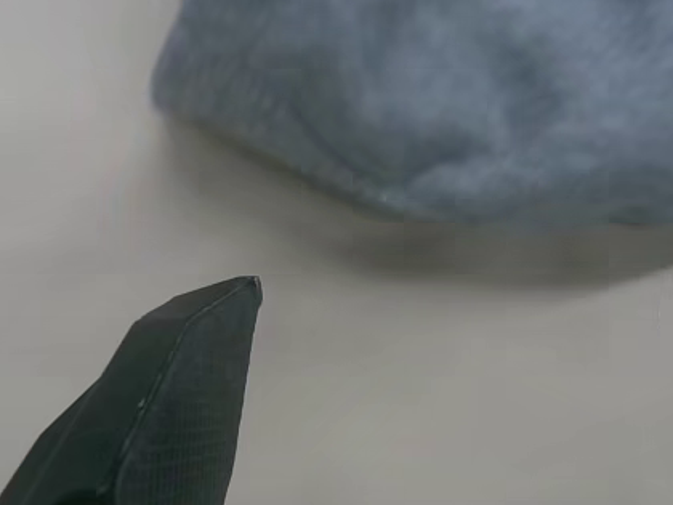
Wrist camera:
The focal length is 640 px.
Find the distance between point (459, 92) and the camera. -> around 5.9 inches
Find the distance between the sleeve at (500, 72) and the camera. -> around 6.1 inches
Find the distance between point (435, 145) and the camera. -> around 5.9 inches
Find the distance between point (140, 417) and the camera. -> around 2.5 inches
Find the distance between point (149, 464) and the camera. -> around 2.5 inches
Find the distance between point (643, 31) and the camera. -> around 6.1 inches
